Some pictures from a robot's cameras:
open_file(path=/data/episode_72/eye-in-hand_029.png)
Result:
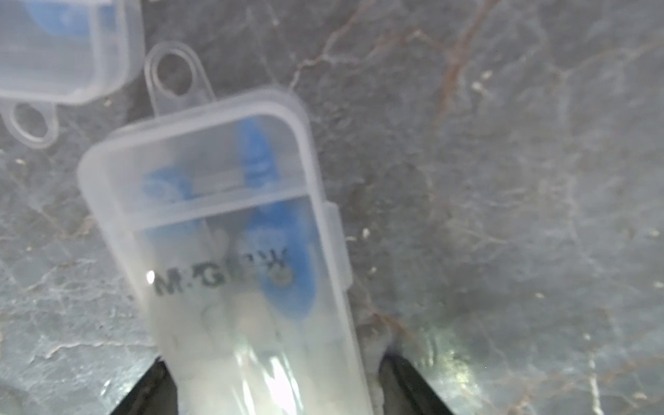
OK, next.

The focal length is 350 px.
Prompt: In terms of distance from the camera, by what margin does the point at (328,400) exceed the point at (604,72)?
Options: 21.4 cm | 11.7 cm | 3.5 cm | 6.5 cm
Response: 3.5 cm

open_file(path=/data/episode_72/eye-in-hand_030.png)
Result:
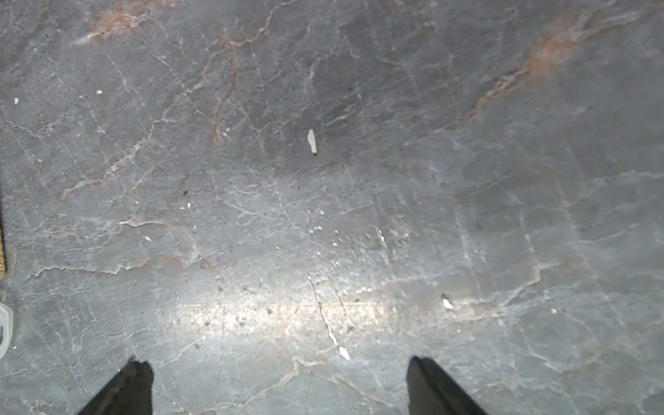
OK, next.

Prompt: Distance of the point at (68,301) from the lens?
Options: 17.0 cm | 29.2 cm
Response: 17.0 cm

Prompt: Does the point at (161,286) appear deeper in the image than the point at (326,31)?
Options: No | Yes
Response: Yes

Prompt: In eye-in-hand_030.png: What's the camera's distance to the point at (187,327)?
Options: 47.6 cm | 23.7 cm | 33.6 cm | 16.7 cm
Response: 16.7 cm

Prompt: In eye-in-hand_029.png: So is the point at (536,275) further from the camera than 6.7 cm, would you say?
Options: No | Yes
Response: Yes

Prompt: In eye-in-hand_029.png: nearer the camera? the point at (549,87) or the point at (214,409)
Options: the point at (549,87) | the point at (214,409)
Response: the point at (549,87)

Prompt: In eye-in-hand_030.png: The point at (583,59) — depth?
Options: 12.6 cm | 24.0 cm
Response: 12.6 cm

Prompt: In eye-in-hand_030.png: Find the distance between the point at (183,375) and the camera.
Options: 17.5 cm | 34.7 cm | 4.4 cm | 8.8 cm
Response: 17.5 cm

